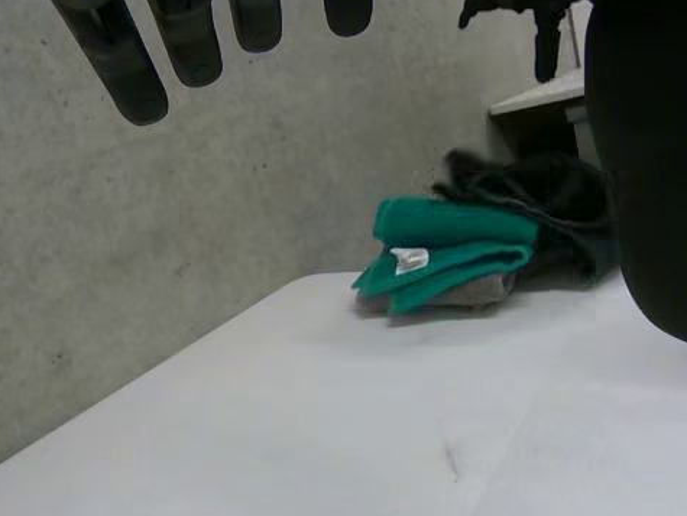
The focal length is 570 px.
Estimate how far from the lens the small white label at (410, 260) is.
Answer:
~65.3cm.
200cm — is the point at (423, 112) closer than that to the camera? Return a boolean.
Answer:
True
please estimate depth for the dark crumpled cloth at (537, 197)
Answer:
~65.5cm.
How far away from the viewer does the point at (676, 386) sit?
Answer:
~42.6cm.
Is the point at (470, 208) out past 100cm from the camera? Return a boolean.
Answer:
False
